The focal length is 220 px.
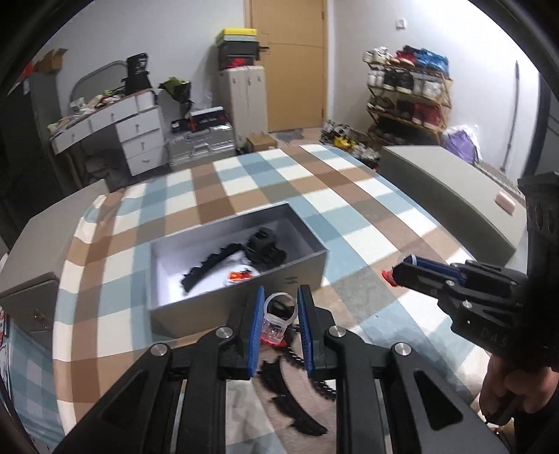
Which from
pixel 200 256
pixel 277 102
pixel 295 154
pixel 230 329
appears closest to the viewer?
pixel 230 329

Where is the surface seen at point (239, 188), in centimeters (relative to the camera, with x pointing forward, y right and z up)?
(42.3, -8.1, 10.2)

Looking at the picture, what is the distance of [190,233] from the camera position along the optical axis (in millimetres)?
240

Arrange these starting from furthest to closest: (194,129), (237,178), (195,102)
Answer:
(195,102) > (194,129) > (237,178)

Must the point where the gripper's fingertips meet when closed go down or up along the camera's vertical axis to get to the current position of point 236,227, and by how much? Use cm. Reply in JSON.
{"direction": "up", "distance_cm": 4.8}

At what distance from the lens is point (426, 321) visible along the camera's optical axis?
20.2cm

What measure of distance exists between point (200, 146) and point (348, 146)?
1070 mm

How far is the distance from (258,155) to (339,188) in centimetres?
25.7

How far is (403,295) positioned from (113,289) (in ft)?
1.321

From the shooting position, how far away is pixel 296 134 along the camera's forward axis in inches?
80.90

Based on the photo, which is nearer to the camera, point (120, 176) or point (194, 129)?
point (194, 129)

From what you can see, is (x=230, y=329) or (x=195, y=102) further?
(x=195, y=102)

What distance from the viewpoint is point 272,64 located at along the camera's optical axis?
1.603 m

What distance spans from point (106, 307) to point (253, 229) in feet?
0.806

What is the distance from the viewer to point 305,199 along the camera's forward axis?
1.269 ft

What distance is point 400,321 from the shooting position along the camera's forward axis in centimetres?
20.8

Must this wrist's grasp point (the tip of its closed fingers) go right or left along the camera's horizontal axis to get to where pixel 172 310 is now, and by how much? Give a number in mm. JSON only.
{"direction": "left", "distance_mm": 96}

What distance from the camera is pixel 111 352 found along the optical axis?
0.572 feet

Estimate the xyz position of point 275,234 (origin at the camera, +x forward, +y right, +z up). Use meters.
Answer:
(0.266, -0.006, 0.005)

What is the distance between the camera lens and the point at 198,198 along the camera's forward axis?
0.404 m

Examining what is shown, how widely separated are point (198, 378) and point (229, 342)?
2.2 cm

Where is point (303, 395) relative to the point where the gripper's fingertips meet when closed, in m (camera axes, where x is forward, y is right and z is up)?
(0.030, 0.022, -0.111)

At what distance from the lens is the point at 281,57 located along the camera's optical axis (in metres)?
1.575

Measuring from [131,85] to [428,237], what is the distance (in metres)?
1.829

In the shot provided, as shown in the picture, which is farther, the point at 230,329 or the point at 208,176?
the point at 208,176

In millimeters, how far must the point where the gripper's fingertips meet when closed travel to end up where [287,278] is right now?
76

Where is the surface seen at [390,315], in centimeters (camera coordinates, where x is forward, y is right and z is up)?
(21.5, 12.9, -8.9)
